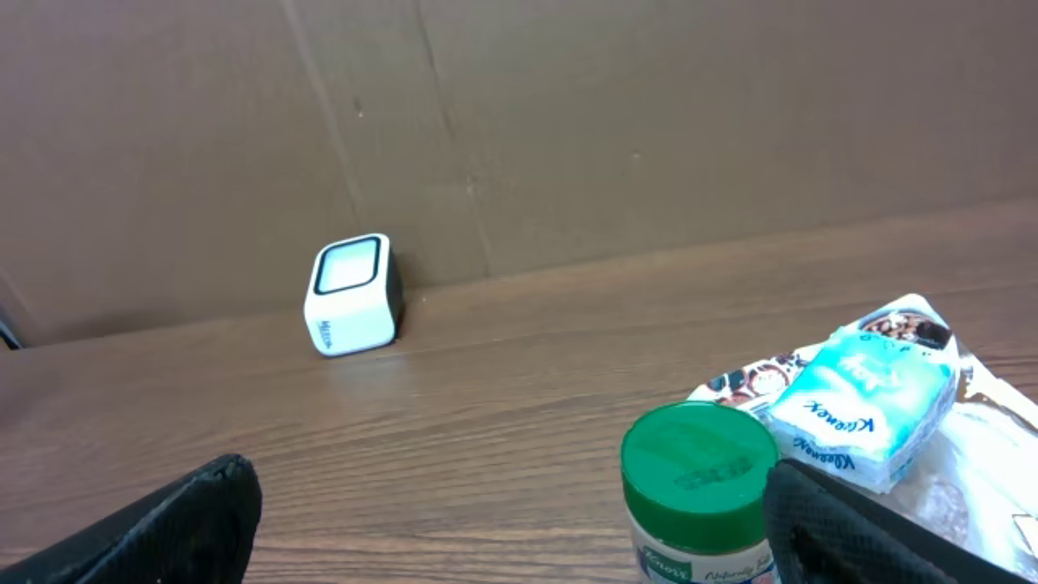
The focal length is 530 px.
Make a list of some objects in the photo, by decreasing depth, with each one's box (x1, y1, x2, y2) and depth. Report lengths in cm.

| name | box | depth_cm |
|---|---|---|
| small white cube device | [303, 234, 404, 357] | 53.2 |
| white snack bag | [688, 295, 1038, 582] | 22.1 |
| blue Kleenex tissue pack | [766, 311, 959, 493] | 21.6 |
| jar with green lid | [621, 402, 780, 584] | 21.1 |

